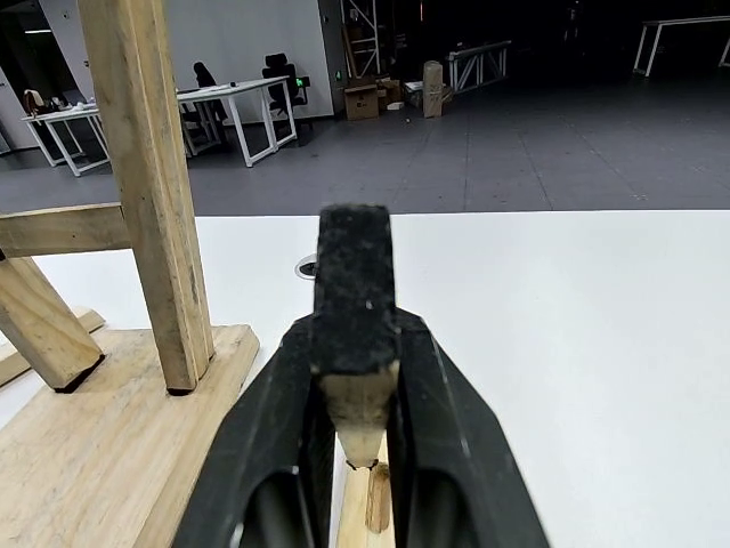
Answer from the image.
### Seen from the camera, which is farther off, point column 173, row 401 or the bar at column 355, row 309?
point column 173, row 401

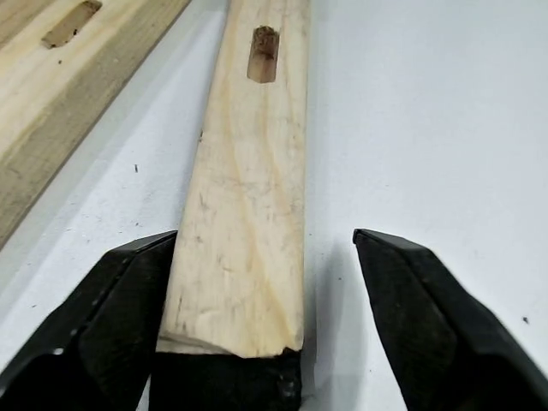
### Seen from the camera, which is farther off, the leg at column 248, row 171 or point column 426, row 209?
point column 426, row 209

